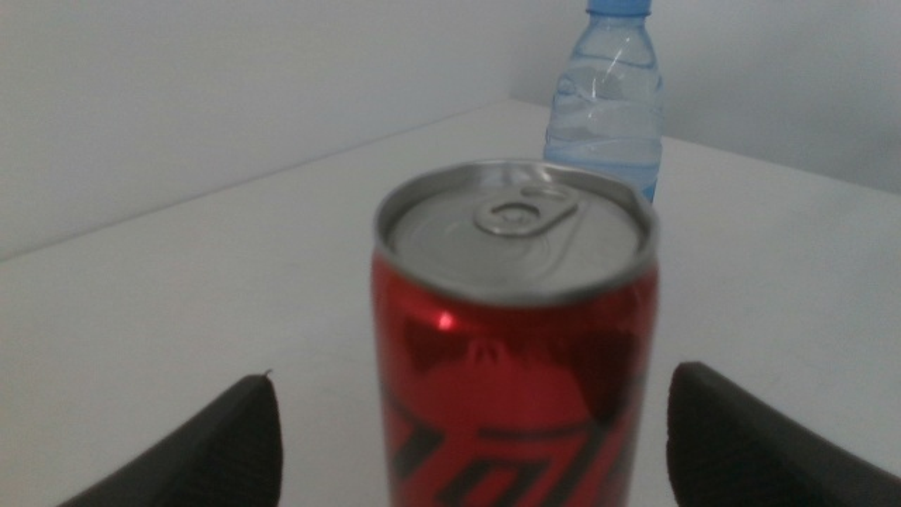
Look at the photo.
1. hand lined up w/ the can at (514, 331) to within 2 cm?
no
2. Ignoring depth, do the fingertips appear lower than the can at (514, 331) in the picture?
Yes.
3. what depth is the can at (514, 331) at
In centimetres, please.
20.6 cm or so.
